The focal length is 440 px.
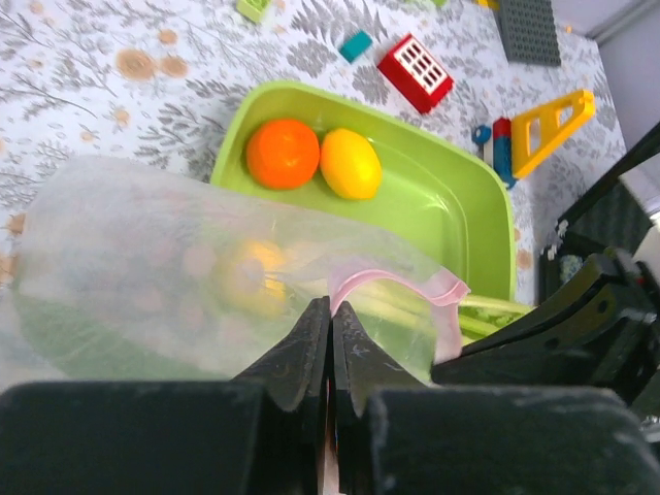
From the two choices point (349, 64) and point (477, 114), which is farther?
point (477, 114)

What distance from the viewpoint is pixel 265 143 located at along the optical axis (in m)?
0.466

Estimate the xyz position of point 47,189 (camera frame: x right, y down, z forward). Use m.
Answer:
(-0.263, -0.054, 0.415)

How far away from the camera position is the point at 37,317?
1.035 ft

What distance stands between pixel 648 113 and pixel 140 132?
89.5cm

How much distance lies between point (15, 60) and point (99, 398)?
544 mm

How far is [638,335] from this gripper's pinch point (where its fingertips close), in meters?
0.160

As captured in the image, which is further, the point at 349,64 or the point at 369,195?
the point at 349,64

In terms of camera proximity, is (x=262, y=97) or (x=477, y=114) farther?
(x=477, y=114)

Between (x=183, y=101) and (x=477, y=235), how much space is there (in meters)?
0.399

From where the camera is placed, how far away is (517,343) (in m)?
0.249

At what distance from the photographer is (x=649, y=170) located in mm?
205

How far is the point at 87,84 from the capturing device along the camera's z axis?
0.466 m

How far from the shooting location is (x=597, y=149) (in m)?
0.798

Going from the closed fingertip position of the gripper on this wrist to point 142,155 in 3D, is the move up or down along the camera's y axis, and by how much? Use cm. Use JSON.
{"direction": "up", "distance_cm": 11.8}

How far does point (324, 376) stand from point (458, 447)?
0.064 metres

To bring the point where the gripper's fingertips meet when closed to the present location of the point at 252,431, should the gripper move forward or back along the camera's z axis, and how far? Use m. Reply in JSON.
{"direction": "back", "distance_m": 0.115}

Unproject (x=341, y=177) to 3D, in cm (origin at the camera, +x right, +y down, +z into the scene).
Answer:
(1.4, -7.9, 50.3)

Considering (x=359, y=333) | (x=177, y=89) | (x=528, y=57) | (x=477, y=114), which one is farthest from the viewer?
(x=528, y=57)

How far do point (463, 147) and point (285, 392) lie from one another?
25.43 inches

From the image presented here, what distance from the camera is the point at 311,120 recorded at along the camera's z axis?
0.511 meters

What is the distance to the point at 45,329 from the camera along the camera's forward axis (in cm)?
31.5

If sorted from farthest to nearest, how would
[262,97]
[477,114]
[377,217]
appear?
[477,114]
[377,217]
[262,97]

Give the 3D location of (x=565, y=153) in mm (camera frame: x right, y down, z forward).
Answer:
(409, -164, 758)

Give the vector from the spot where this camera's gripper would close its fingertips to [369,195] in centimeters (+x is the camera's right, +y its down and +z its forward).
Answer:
(4.7, -8.2, 37.5)

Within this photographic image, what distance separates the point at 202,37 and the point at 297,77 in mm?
123

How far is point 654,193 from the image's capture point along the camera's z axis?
196 millimetres
